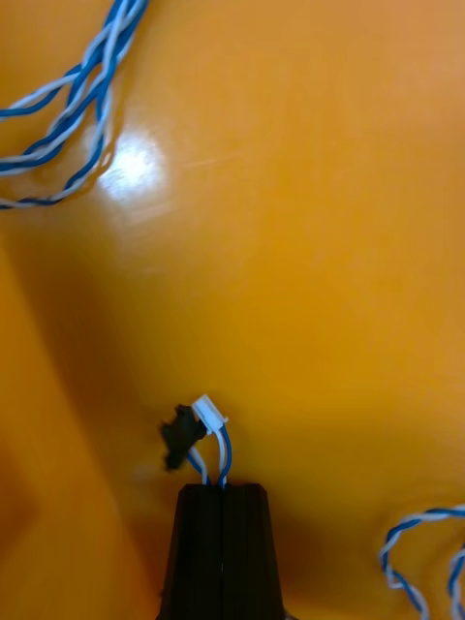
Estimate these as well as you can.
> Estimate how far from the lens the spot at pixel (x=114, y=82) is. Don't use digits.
eight centimetres
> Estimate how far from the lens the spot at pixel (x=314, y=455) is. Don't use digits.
nine centimetres
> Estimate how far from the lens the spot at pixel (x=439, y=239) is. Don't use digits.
seven centimetres
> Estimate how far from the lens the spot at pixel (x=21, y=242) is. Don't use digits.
nine centimetres
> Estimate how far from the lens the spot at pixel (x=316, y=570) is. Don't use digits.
ten centimetres
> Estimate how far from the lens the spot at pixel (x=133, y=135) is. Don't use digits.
eight centimetres
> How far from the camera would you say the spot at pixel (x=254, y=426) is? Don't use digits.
nine centimetres
